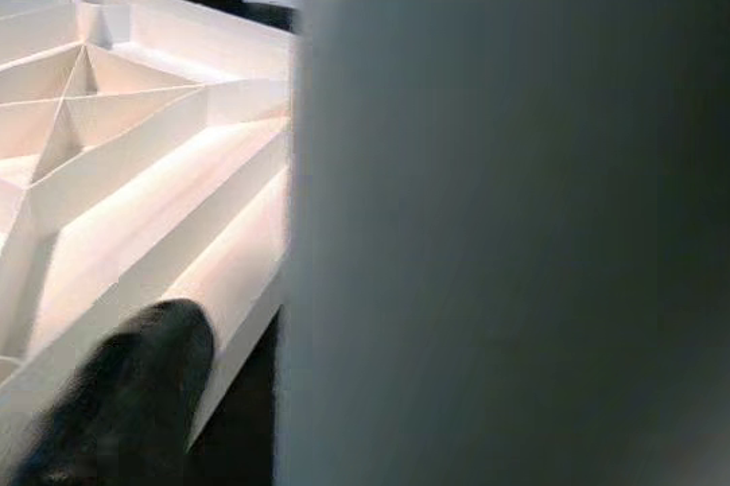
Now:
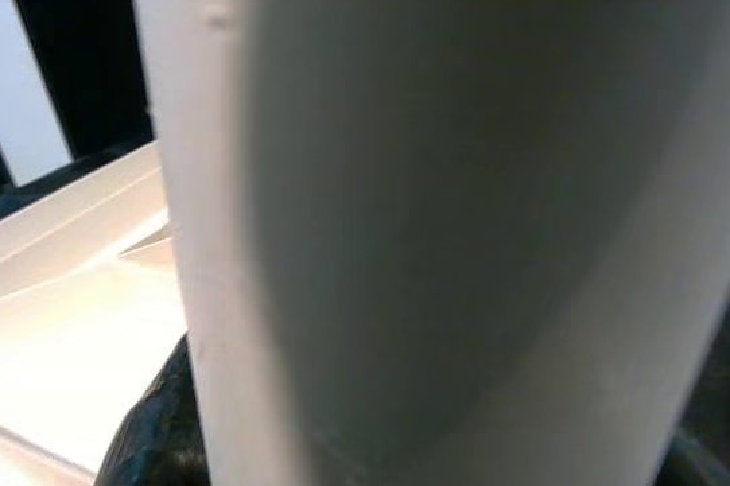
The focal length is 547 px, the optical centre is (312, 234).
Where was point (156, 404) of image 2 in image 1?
on the gripper
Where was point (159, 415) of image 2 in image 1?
on the gripper
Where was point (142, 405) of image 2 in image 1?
on the gripper
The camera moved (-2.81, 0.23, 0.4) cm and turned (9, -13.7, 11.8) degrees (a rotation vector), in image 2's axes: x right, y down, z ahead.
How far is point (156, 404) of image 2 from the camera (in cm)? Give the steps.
Same point in image 1: it moves with the camera, so can't triangulate
Depth ≈ 6.7 cm
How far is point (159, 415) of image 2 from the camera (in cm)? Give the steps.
Same point in image 1: it moves with the camera, so can't triangulate
Depth ≈ 6.5 cm
